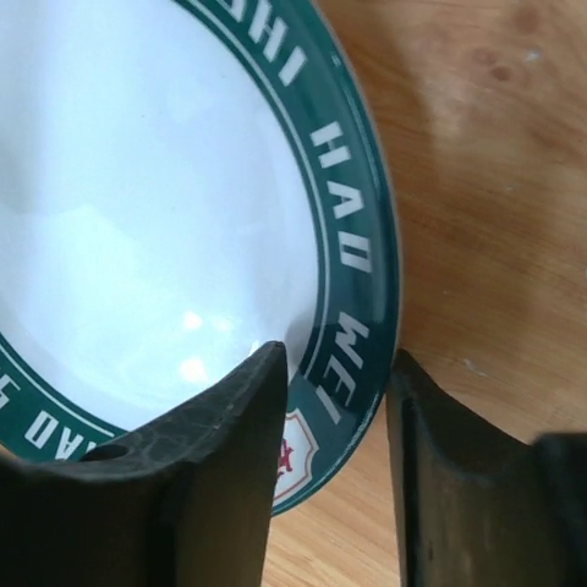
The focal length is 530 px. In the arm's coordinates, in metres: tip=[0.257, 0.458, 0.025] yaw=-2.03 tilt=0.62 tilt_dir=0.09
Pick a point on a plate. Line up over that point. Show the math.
Plate: at (111, 207)
Going straight down, the gripper lands at: (334, 353)
Error right in the image ≈ -0.075 m
Error up in the image ≈ 0.037 m
Image right, in the arm's axes = (cos(yaw), sin(yaw)) = (cos(-2.03), sin(-2.03)) = (-0.443, -0.896)
Image up, in the arm's axes = (-sin(yaw), cos(yaw)) = (0.896, -0.443)
Move = error right * image right + error up * image up = -0.075 * (-0.443, -0.896) + 0.037 * (0.896, -0.443) = (0.066, 0.051) m
New position = tip + move = (0.257, 0.458) + (0.066, 0.051) = (0.323, 0.509) m
Distance to move = sqrt(0.066^2 + 0.051^2) = 0.083 m
Lined up already (within 0.02 m)? 0.083 >= 0.02, so no
